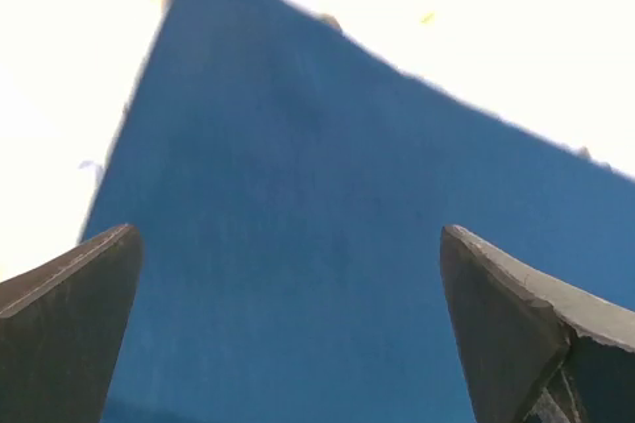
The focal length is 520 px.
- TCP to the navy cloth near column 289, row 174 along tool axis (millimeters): 84
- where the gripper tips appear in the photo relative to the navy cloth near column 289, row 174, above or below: below
